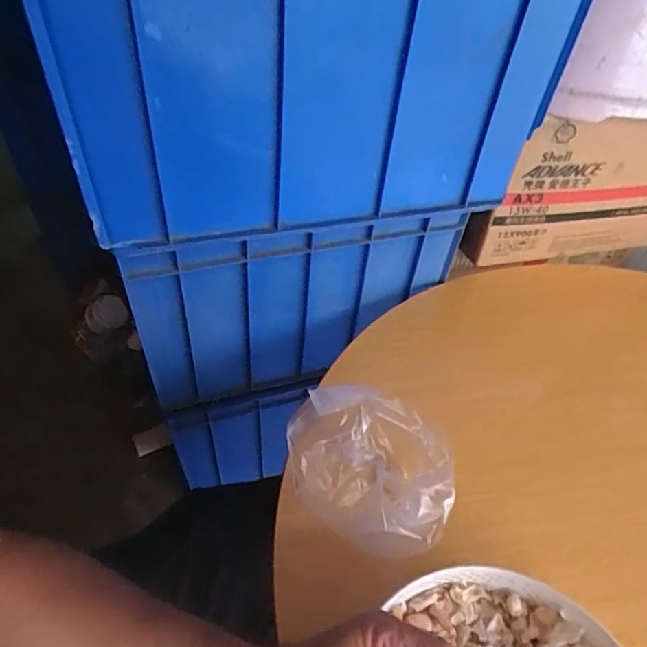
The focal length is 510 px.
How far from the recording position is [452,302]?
740 mm

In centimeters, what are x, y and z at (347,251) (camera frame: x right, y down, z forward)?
(3.2, -9.6, 67.5)

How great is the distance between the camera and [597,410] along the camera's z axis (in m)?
0.624

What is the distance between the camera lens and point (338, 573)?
18.84 inches

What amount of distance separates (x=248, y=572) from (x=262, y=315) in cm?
34.2

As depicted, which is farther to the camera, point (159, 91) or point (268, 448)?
point (268, 448)

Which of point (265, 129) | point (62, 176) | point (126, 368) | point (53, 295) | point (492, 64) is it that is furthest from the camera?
point (53, 295)

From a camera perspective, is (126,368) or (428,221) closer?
(428,221)

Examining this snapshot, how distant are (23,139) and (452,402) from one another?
0.927m

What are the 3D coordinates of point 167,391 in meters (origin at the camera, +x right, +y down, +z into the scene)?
(-0.233, 0.102, 0.763)

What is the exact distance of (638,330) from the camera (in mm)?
754

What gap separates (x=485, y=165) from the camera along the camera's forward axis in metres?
0.632

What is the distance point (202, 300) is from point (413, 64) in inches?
14.44

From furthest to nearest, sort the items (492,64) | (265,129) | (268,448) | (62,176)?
(62,176) > (268,448) > (265,129) > (492,64)

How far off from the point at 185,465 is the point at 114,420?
367 millimetres

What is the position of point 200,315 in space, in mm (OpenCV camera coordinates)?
(-163, -10, 680)

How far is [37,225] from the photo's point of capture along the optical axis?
1.325 metres

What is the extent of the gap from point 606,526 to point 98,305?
112.7 cm

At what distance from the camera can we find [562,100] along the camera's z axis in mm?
634

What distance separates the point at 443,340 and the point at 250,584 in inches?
14.97

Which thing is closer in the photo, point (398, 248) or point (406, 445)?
point (406, 445)

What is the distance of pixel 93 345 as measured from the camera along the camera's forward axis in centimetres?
123.4

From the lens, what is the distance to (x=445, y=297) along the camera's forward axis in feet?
2.450
